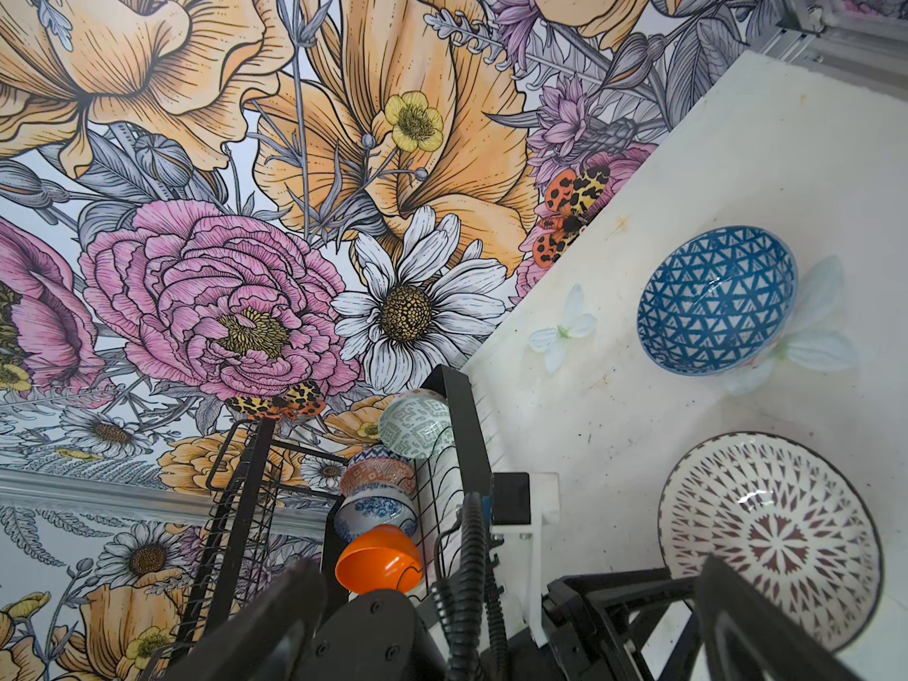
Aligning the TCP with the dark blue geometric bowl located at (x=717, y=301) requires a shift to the right.
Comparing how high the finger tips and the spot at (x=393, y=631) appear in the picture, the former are higher.
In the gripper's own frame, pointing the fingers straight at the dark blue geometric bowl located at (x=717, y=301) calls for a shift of 0.183m right and 0.023m down.
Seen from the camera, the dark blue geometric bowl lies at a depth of 0.339m.
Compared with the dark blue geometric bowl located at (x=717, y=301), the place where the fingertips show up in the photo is lower.
